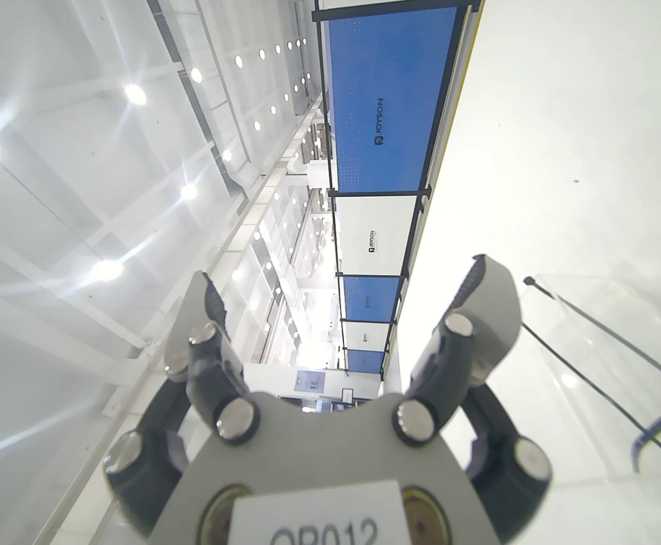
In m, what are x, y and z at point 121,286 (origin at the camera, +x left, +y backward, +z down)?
(5.129, -5.497, 0.643)

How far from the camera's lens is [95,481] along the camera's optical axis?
4193 millimetres

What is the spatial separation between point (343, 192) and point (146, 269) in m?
6.169

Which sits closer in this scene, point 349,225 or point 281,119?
point 349,225

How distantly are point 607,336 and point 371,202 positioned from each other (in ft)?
8.801

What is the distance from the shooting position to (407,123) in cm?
212.7

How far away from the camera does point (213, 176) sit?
7.356 meters

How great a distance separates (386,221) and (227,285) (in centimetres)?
604.0

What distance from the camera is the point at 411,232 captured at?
297.3cm

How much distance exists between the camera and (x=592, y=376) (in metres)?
0.150

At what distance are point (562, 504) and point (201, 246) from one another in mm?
8609

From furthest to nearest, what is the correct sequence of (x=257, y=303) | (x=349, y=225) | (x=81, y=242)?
(x=257, y=303), (x=81, y=242), (x=349, y=225)

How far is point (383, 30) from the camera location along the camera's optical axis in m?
1.656

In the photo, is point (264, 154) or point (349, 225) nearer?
point (349, 225)

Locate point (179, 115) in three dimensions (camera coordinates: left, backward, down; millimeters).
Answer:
(4151, -6178, -3886)

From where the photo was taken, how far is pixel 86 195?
14.750ft

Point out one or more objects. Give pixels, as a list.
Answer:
- zip ties (581,372)

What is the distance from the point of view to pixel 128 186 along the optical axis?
17.176 feet
